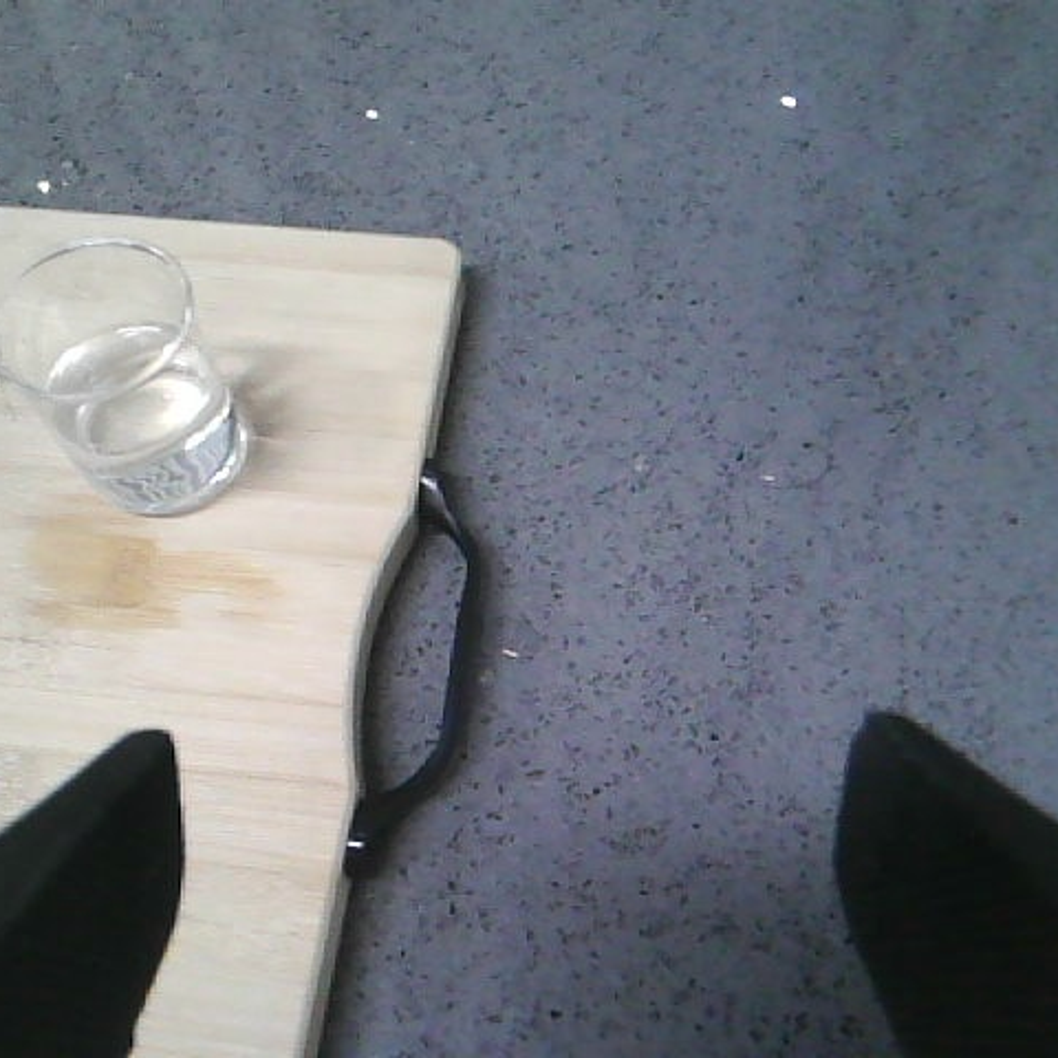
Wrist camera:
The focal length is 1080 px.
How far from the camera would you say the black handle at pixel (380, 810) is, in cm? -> 25.7 centimeters
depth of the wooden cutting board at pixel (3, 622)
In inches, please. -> 11.2 inches
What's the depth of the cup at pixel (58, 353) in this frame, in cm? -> 26.7 centimeters
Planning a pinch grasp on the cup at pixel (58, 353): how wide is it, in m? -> 0.046 meters
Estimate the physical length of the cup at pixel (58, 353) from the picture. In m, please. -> 0.072 meters
